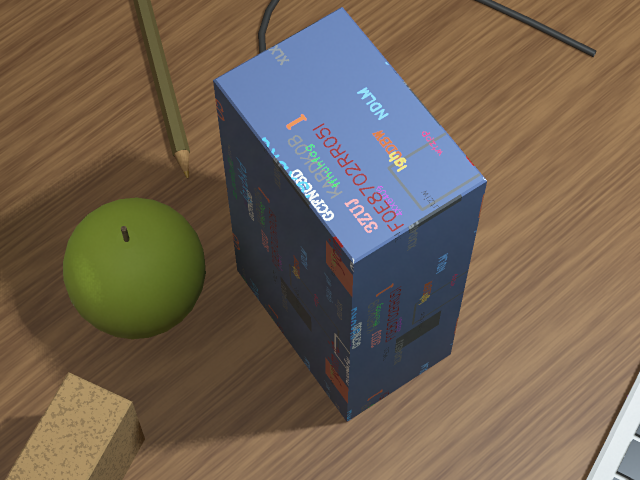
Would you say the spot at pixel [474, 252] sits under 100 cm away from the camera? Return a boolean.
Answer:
True
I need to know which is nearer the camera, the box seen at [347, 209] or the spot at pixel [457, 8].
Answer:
The box seen at [347, 209]
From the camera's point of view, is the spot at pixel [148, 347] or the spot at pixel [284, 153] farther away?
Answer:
The spot at pixel [148, 347]
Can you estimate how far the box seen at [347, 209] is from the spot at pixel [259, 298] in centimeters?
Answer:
16.7 cm
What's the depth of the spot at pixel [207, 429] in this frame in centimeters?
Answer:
63.1 cm
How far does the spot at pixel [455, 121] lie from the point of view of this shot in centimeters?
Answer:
69.9 cm
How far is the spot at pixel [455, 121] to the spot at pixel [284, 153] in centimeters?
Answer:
21.1 cm
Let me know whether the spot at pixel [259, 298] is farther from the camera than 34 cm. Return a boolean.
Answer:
True
